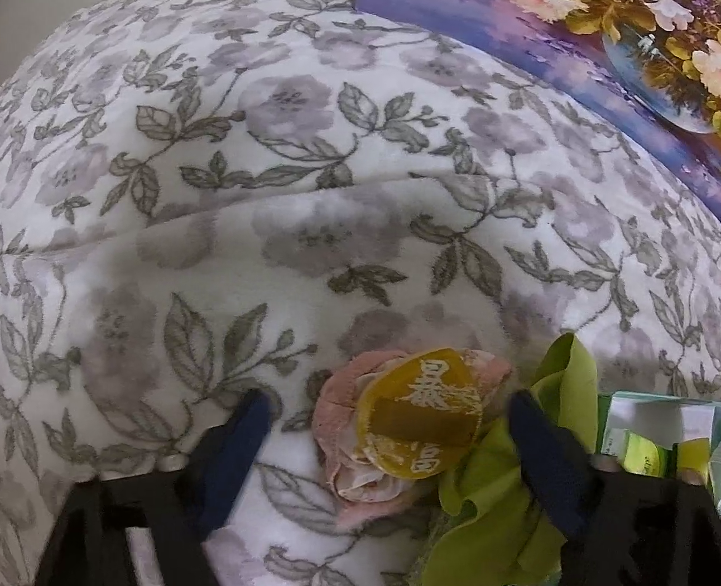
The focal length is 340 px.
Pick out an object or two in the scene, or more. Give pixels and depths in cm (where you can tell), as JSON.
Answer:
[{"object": "floral blanket", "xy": [331, 169], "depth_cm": 18.9}, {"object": "pink cloth", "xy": [376, 482], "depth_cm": 12.3}, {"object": "yellow round pouch", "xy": [420, 414], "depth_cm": 11.3}, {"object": "flower painting", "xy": [638, 30]}]

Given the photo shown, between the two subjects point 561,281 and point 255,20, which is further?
point 255,20

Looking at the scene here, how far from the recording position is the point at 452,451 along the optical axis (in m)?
0.119

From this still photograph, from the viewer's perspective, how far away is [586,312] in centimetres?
18.1

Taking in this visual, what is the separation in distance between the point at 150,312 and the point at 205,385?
49 millimetres

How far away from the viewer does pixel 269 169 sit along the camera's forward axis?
0.184 meters

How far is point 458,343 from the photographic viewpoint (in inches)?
6.60

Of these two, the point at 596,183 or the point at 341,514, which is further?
the point at 596,183

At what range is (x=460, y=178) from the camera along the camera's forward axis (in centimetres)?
18.0

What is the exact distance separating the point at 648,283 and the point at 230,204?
11.77 inches

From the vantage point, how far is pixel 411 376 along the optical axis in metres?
0.113

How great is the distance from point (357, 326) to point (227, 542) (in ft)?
0.425

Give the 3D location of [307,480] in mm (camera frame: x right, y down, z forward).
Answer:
(-26, 86, 141)

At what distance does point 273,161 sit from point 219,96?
0.262 feet

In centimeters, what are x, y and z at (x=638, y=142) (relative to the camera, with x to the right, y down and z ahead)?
(29.2, -16.6, 24.9)

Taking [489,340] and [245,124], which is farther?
[245,124]

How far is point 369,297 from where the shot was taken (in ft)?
0.555

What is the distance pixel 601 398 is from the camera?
14.0cm
